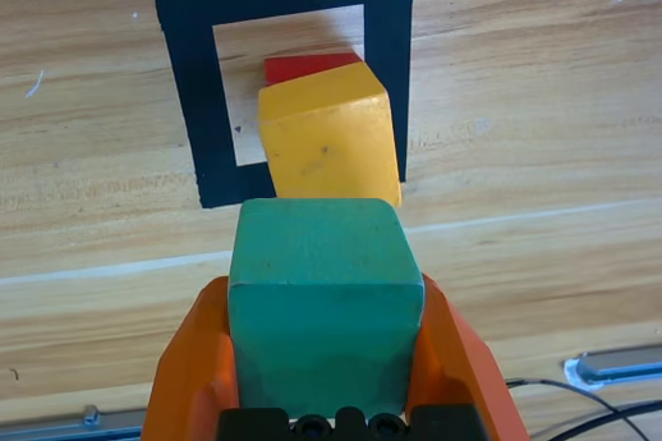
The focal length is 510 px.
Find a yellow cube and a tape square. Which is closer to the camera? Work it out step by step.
Yellow cube: at (330, 145), depth ≈ 15.3 cm
Tape square: at (184, 87), depth ≈ 21.7 cm
Depths: 15.3 < 21.7
Answer: yellow cube
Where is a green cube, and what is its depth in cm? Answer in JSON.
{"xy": [323, 304], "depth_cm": 10.4}
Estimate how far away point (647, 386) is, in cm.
35.0
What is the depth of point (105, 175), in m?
0.238
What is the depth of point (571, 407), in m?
0.359
